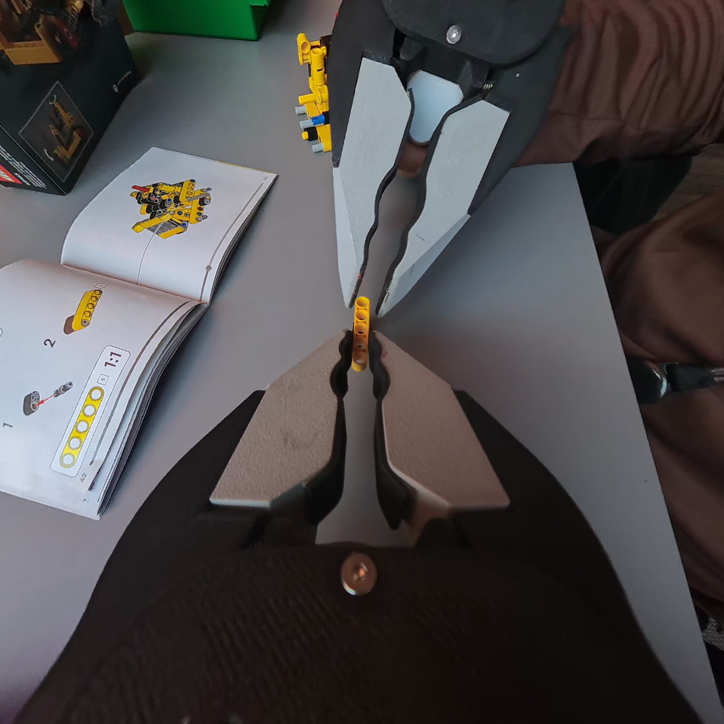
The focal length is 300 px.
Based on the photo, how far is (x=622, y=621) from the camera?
0.157 ft

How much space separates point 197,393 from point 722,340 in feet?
0.986

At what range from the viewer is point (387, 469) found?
72 millimetres

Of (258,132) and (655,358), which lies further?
(258,132)

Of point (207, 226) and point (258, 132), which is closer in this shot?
point (207, 226)

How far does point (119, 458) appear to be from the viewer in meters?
0.147

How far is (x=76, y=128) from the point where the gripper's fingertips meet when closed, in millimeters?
262

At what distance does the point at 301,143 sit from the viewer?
24.3 centimetres

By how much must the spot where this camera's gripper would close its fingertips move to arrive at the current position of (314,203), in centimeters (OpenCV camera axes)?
(-3.4, -10.0, 6.8)

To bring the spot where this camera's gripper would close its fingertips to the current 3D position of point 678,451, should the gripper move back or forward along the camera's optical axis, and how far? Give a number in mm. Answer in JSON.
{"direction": "forward", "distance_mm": 34}

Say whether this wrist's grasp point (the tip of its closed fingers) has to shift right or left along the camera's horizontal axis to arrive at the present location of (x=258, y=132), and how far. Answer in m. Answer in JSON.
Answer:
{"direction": "left", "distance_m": 0.084}

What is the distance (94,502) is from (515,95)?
0.258 m

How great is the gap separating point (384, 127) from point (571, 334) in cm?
15.7

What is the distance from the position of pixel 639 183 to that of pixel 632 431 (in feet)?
2.884

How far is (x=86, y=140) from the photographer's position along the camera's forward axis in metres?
0.225

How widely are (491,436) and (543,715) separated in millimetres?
50

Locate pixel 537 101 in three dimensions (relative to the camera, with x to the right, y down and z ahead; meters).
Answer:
(0.073, -0.108, 0.126)

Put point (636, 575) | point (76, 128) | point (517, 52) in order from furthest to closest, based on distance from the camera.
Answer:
point (76, 128), point (636, 575), point (517, 52)

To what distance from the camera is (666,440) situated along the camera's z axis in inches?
7.56

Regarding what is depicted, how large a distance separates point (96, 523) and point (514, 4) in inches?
10.99

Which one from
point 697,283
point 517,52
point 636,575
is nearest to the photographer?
point 517,52

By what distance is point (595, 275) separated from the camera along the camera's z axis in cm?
20.4

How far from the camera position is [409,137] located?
164 millimetres

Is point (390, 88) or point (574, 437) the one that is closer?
point (390, 88)

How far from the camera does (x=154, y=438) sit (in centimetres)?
15.8

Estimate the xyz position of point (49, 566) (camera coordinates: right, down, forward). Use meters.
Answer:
(-0.140, 0.092, 0.136)

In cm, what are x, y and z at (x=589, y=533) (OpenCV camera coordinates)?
(4.4, 3.3, 5.9)
